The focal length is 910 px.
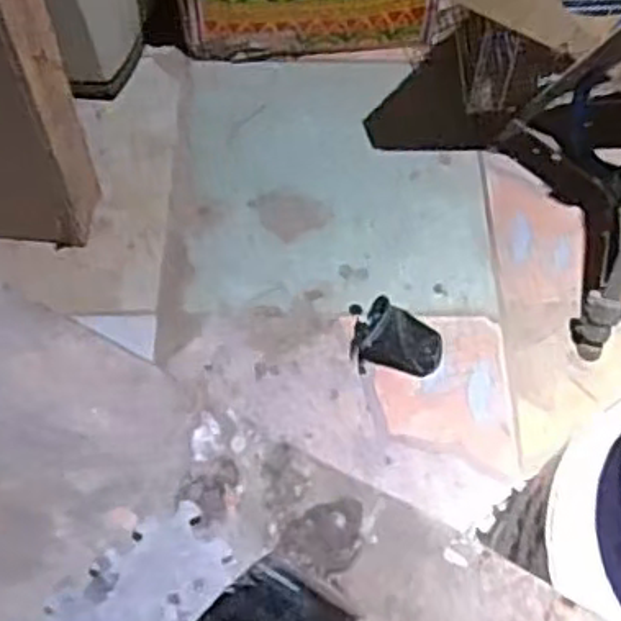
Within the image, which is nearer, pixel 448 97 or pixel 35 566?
pixel 35 566

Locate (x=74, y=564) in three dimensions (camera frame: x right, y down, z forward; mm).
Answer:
(-133, 143, 537)

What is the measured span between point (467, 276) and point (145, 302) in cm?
38.5

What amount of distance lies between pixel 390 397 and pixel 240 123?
41.9 cm

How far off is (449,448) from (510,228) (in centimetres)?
29.6

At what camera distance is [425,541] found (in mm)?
555

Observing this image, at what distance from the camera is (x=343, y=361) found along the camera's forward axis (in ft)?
3.43

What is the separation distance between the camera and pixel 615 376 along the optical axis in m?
1.03

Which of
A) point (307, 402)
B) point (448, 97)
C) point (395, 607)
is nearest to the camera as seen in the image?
point (395, 607)

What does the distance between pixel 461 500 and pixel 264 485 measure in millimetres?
451

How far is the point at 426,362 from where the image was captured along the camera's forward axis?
3.402 feet

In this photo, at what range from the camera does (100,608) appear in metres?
0.52

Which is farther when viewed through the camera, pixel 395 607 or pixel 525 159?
pixel 525 159

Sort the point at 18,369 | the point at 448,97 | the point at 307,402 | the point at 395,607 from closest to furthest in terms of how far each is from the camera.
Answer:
the point at 395,607 < the point at 18,369 < the point at 307,402 < the point at 448,97

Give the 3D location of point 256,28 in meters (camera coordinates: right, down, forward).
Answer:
(-0.071, -0.369, 1.167)

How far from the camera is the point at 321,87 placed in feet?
3.98

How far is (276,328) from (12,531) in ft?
1.79

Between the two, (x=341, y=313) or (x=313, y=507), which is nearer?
(x=313, y=507)

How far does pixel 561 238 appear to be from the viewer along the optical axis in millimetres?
1111

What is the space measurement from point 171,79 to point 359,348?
45.2 centimetres

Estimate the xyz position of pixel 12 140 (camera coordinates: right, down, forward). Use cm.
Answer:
(-30.5, -17.5, 93.4)

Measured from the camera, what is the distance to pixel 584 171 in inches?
42.88

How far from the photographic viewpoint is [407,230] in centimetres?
112.3
